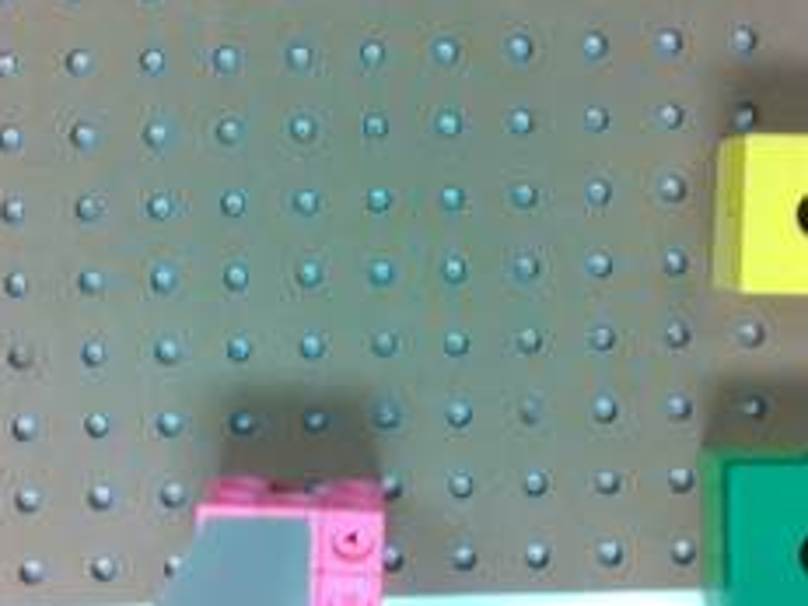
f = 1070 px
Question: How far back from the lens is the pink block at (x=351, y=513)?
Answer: I'd say 33.6cm.

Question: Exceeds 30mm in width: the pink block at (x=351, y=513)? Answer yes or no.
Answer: No

